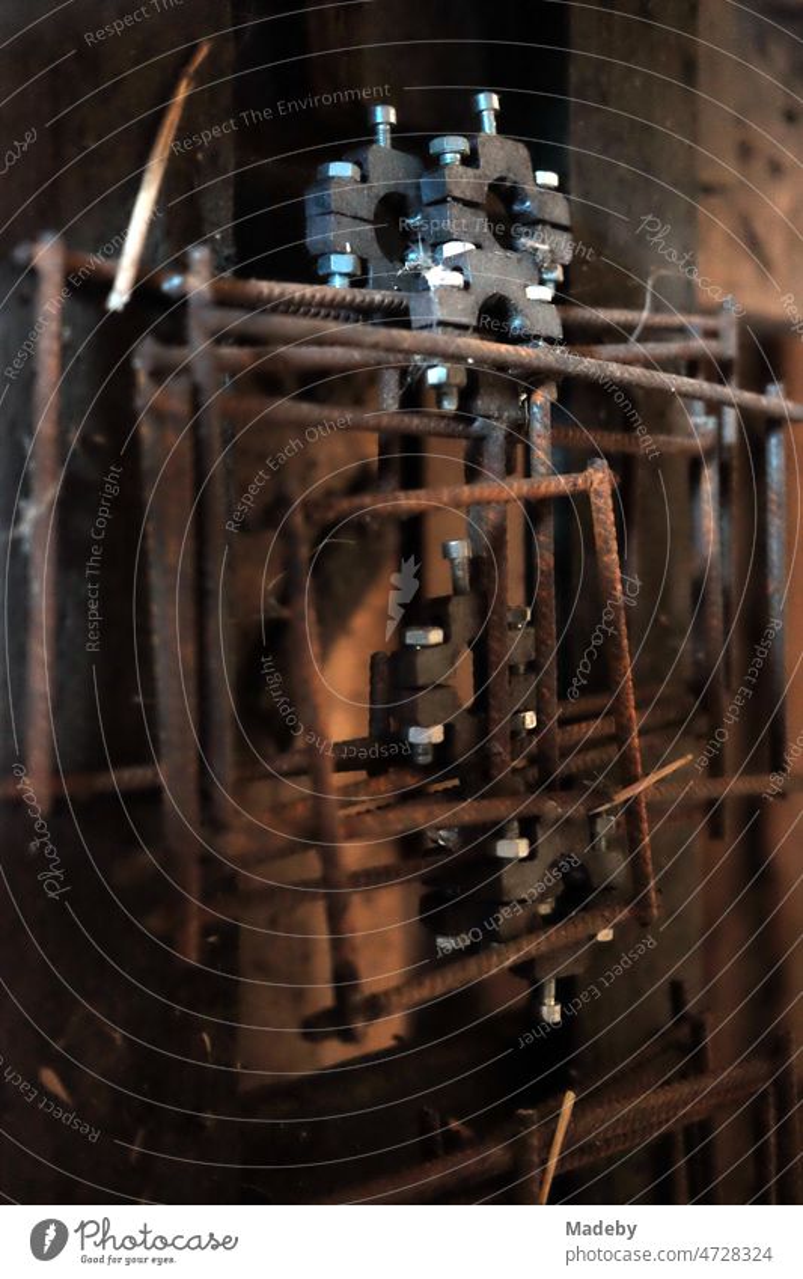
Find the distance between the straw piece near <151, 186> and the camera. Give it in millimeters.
Maybe 842 millimeters.
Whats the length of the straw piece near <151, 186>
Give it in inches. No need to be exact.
Roughly 5 inches.
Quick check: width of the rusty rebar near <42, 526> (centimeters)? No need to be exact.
Around 1 centimeter, I'd say.
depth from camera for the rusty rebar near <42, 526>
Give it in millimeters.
It's 824 millimeters away.
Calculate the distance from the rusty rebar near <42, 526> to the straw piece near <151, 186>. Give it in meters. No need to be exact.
I'd say 0.16 meters.
